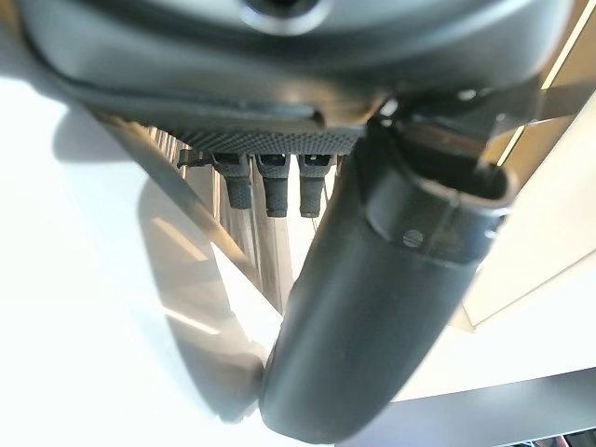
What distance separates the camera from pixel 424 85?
50mm

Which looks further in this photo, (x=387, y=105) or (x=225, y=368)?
(x=225, y=368)

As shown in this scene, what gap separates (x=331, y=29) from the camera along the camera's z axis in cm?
4.3

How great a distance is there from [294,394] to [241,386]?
2.3 centimetres

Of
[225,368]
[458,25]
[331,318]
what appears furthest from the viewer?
[225,368]

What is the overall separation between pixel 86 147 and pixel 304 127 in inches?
1.78

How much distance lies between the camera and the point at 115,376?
0.062 meters

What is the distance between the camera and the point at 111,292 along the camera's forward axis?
6.1cm

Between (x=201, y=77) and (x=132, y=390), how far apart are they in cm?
6.8

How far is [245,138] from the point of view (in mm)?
73

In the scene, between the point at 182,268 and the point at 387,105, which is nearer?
the point at 387,105

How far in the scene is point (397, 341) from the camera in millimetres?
63

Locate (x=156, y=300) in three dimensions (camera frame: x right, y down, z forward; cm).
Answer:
(-3.8, 1.5, 7.0)

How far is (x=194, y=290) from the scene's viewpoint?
0.081m

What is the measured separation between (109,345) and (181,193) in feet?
0.134

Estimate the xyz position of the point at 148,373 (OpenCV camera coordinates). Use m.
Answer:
(-0.038, 0.032, 0.068)

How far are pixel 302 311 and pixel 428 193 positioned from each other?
0.039m

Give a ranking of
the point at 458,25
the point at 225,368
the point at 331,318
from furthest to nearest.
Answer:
the point at 225,368 > the point at 331,318 > the point at 458,25

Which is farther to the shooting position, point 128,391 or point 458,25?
point 128,391

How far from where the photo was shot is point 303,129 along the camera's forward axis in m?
0.063

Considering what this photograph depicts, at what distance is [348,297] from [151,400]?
0.053 metres

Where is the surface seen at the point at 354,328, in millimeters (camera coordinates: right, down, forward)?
(10, 20, 63)

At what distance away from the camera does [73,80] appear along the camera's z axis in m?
0.052
